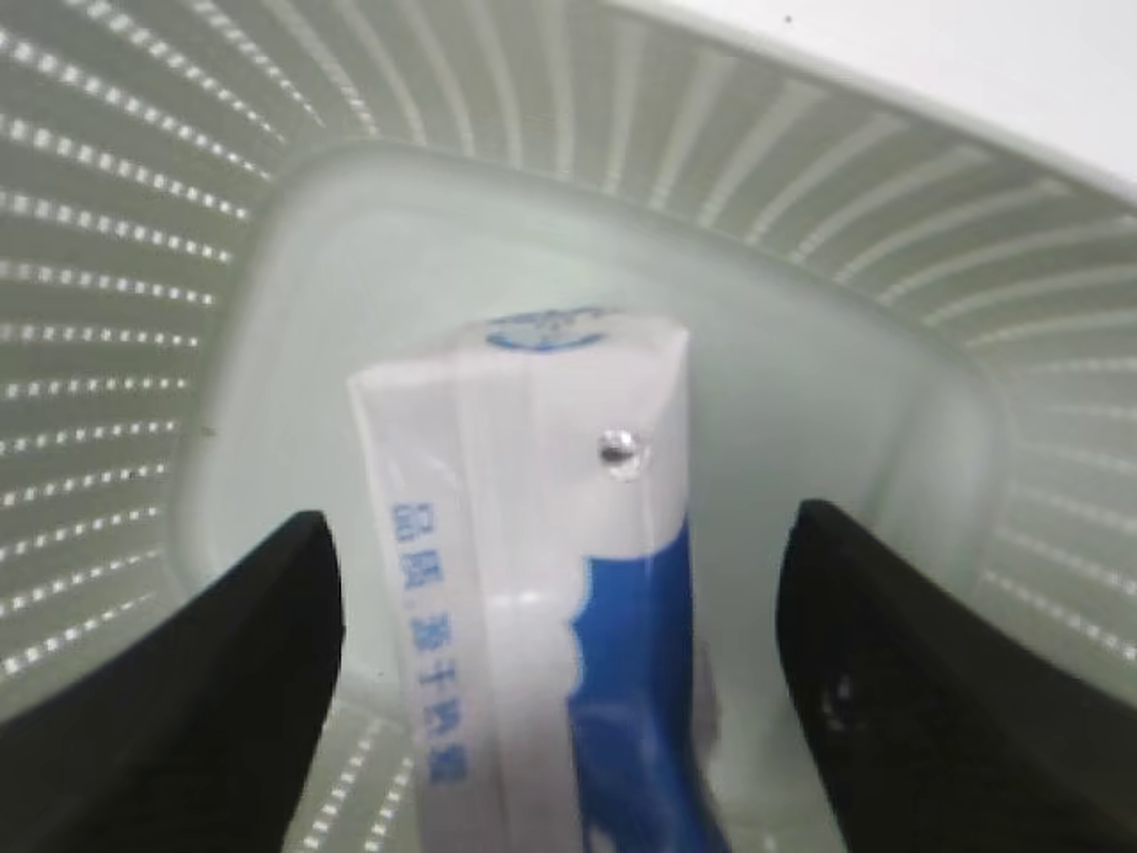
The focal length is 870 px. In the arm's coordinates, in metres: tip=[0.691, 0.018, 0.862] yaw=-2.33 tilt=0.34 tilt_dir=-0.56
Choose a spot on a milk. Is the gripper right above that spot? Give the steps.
Milk: pixel (535, 535)
Spot straight below the gripper: (564, 577)
Error right in the picture ≈ -0.002 m
Error up in the picture ≈ 0.013 m
Picture right, in the arm's axes = (cos(yaw), sin(yaw)) = (cos(-2.33), sin(-2.33)) = (-0.688, -0.725)
Picture up, in the arm's axes = (-sin(yaw), cos(yaw)) = (0.725, -0.688)
Move = error right × picture right + error up × picture up = -0.002 × (-0.688, -0.725) + 0.013 × (0.725, -0.688) = (0.011, -0.007) m
New position = tip + move = (0.691, 0.018) + (0.011, -0.007) = (0.702, 0.011) m
Distance to move = √(0.011² + (-0.007)²) = 0.013 m
Lined up (within 0.02 m)? 0.013 < 0.02, so yes
